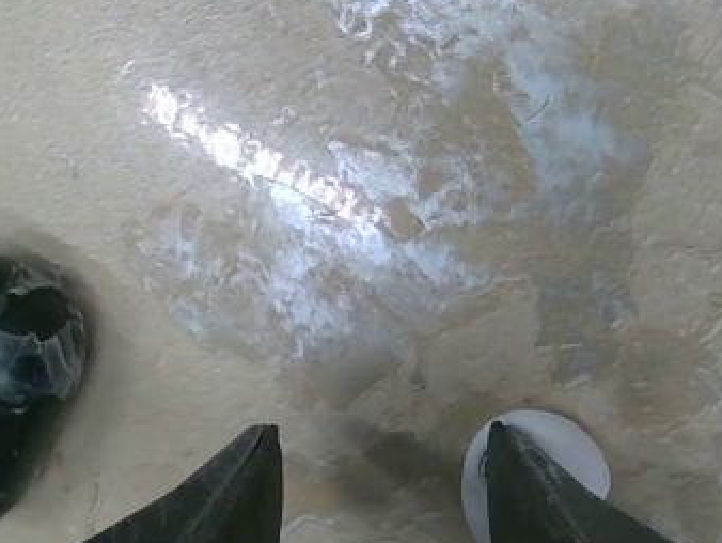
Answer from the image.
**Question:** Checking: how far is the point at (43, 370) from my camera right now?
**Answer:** about 6.4 inches

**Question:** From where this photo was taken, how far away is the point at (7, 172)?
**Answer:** about 7.0 inches

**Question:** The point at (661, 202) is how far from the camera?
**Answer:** about 5.3 inches

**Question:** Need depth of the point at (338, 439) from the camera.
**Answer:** about 6.5 inches

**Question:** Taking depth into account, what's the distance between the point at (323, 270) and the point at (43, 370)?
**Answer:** about 2.3 inches

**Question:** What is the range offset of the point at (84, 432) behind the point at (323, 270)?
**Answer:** about 1.1 inches

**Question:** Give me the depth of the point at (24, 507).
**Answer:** about 7.8 inches

